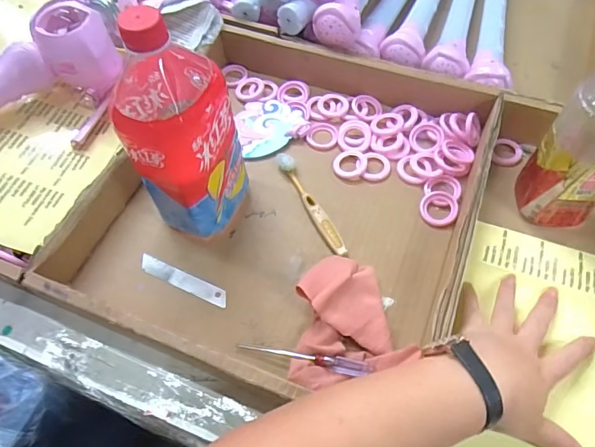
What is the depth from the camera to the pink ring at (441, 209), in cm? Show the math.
Opposite edges: (419, 209), (458, 209)
Physical size across the view ≈ 4.0 cm
Size in pixels = 458 − 419 = 39 px
Focal length ≈ 460 px
Depth = focal length × physical size / size in pixels = 460 × 4.0 / 39 = 47.2 cm
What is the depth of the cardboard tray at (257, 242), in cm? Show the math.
Opposite edges: (69, 221), (452, 318)
Physical size across the view ≈ 39.7 cm
Size in pixels = √((452 − 69)² + (318 − 221)²) = 395 px
Depth = focal length × physical size / size in pixels = 460 × 39.7 / 395 = 46.2 cm
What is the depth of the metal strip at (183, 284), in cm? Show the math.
Opposite edges: (141, 261), (226, 301)
Physical size across the view ≈ 9.2 cm
Size in pixels = √((226 − 141)² + (301 − 261)²) = 94 px
Depth = focal length × physical size / size in pixels = 460 × 9.2 / 94 = 45.0 cm
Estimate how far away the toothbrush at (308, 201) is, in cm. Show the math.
Opposite edges: (279, 153), (343, 256)
Physical size across the view ≈ 12.7 cm
Size in pixels = √((343 − 279)² + (256 − 153)²) = 121 px
Depth = focal length × physical size / size in pixels = 460 × 12.7 / 121 = 48.3 cm
